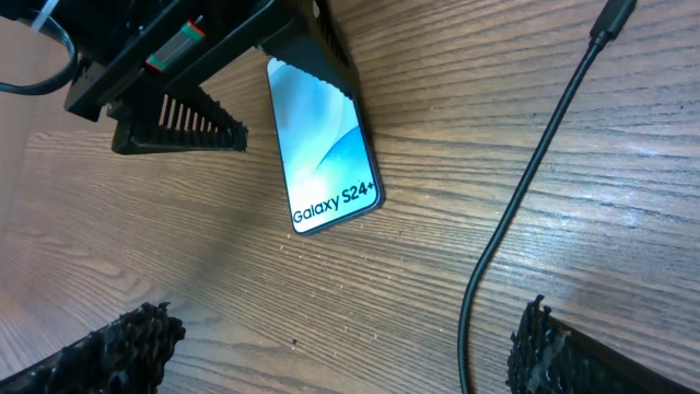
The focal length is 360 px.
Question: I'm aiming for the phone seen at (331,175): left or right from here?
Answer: left

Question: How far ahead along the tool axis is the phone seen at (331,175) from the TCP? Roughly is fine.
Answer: Approximately 0.16 metres.

